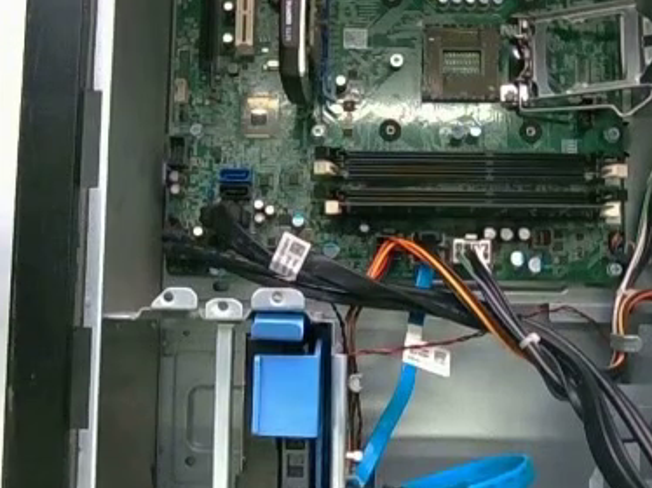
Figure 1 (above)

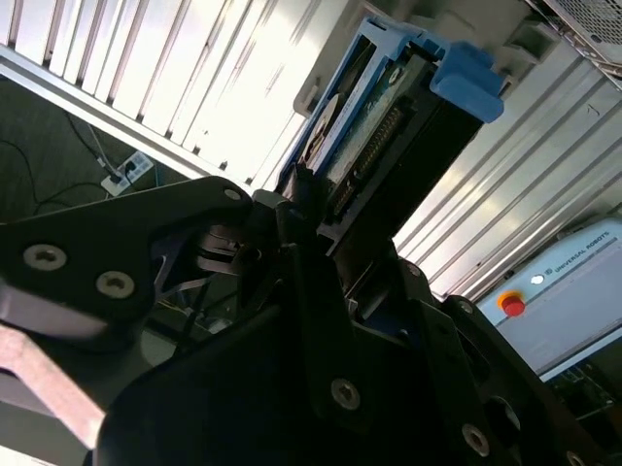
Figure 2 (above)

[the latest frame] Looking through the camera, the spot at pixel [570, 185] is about 50.9 cm away.
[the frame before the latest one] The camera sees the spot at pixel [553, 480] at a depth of 36.9 cm.
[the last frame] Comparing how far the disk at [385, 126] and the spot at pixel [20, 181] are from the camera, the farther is the spot at pixel [20, 181].
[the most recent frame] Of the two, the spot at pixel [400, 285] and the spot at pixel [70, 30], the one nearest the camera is the spot at pixel [400, 285].
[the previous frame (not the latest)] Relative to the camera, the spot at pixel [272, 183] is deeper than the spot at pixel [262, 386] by 14.9 cm.
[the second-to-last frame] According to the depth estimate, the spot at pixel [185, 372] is 37.8 cm from the camera.
